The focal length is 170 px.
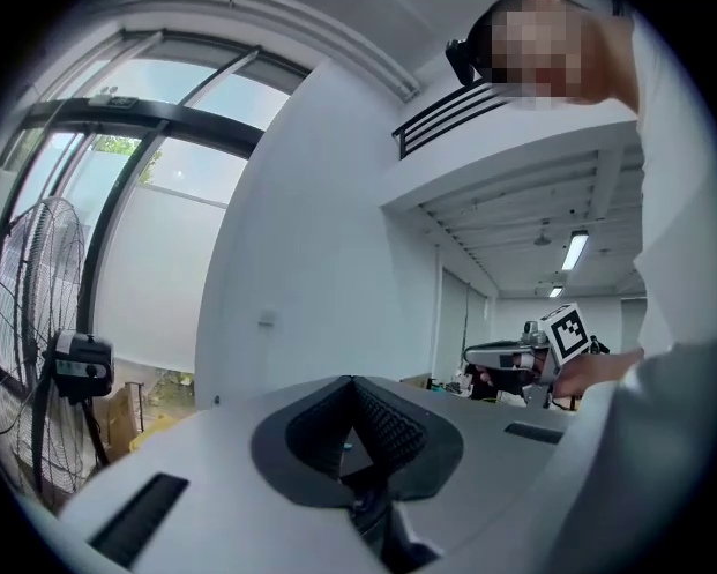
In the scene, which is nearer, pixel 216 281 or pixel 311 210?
pixel 216 281

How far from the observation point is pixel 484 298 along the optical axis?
4.330m

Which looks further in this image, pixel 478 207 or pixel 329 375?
pixel 478 207

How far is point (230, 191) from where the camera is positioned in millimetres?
1045

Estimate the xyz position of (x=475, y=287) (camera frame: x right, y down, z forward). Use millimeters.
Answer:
(2792, -15, 3744)

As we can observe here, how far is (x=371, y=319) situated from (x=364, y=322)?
0.252 feet

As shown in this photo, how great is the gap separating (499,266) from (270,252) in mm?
3839

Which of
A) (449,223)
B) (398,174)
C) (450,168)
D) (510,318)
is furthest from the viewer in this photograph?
(510,318)

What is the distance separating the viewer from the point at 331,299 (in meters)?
1.206

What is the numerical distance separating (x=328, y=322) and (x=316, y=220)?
2.375 ft

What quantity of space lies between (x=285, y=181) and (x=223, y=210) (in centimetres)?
51.3

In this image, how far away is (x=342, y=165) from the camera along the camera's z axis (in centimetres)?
131.3

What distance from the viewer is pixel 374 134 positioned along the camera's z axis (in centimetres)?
160.8

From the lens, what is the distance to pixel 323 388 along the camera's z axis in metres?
0.093

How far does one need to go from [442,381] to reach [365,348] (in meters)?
2.302

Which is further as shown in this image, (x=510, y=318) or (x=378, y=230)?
(x=510, y=318)

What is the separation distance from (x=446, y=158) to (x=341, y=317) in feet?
4.680

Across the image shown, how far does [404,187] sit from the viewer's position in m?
1.366

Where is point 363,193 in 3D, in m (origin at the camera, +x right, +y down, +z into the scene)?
(0.043, -0.829, 1.441)

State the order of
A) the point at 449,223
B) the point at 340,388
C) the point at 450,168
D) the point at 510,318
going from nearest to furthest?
1. the point at 340,388
2. the point at 450,168
3. the point at 449,223
4. the point at 510,318

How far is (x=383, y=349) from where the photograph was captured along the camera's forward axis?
149.9 cm

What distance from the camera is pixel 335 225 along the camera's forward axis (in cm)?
124.9

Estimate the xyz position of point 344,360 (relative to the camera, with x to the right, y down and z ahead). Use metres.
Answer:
(-0.103, 0.555, 1.239)
